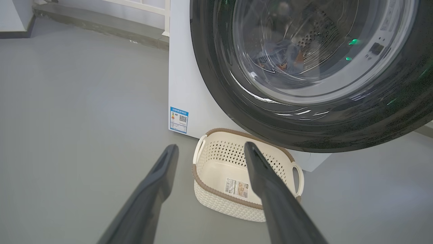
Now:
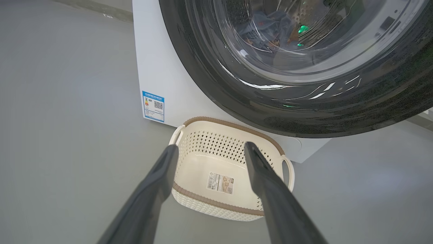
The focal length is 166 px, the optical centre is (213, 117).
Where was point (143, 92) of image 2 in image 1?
[171, 107]
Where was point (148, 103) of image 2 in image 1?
[174, 117]
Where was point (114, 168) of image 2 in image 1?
[145, 172]
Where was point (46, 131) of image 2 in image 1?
[88, 139]
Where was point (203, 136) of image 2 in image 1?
[221, 145]
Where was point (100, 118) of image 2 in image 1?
[131, 129]
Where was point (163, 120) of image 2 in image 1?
[185, 131]
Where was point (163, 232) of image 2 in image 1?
[187, 228]
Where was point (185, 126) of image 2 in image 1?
[207, 135]
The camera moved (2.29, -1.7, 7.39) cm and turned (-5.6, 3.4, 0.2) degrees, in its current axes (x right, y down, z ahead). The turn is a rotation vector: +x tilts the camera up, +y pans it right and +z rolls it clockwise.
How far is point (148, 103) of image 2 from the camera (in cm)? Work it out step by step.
Match in image 1: (174, 117)
Lens distortion: small
Without the rotation = (174, 117) rotated by (5.6, -3.4, -0.2) degrees = (163, 101)
Parallax in x = 163 − 148 = 15 px
Pixels from centre = 163 − 213 = -50 px
Depth = (focal length × move right − pixels from centre × move ahead) / parallax = (166 × 2.29 − (-50) × 7.39) / 15 = (380.14 − (-369.5)) / 15 = 749.64 / 15 = 50.0 cm
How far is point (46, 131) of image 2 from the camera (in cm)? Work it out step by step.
Match in image 1: (88, 139)
Lens distortion: too large to triangulate
Depth by eye ≈ 46.6 cm
